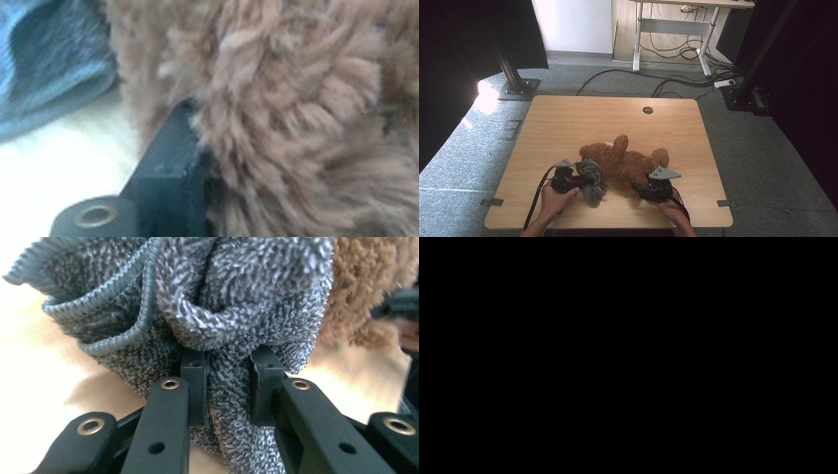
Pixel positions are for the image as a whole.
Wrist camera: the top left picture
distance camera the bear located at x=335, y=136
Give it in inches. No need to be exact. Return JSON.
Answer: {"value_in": 3}
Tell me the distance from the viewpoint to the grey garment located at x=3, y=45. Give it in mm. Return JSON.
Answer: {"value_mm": 213}
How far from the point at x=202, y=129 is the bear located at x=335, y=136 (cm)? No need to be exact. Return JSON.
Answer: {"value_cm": 2}
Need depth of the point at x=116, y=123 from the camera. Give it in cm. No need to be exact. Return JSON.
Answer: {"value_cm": 19}
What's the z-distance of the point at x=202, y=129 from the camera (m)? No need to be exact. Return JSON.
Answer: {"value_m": 0.08}
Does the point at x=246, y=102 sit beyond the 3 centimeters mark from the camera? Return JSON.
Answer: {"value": true}
